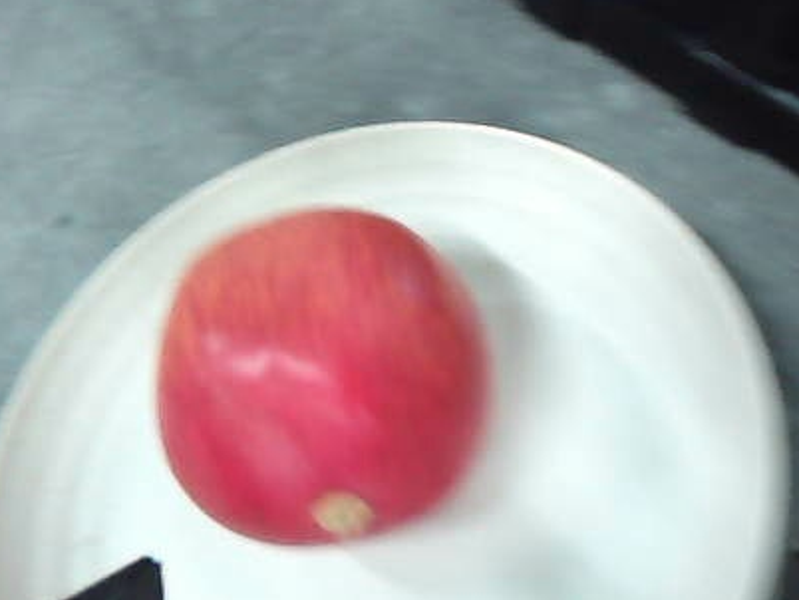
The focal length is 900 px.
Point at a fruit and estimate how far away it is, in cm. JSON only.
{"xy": [324, 376], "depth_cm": 17.9}
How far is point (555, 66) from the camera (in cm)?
28.1
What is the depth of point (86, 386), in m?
0.253
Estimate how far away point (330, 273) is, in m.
0.187
